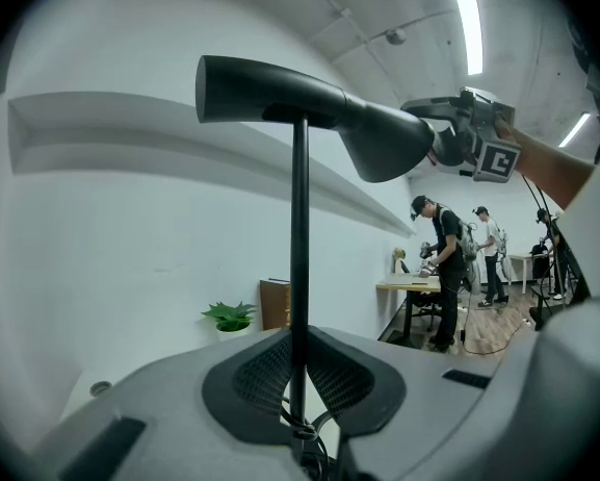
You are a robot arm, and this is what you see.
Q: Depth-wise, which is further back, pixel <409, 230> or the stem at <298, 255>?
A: Of the two, pixel <409, 230> and the stem at <298, 255>, the farther is pixel <409, 230>.
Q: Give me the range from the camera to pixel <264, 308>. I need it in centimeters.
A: In this image, the depth of pixel <264, 308> is roughly 55.4 centimeters.
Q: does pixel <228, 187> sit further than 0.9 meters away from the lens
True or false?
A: False.
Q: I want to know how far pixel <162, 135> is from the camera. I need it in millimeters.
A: Pixel <162, 135> has a depth from the camera of 366 millimeters.
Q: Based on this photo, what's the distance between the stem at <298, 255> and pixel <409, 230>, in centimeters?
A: The direct distance between the stem at <298, 255> and pixel <409, 230> works out to 359.4 centimeters.
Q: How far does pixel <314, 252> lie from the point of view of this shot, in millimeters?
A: Relative to the camera, pixel <314, 252> sits at a depth of 844 millimeters.
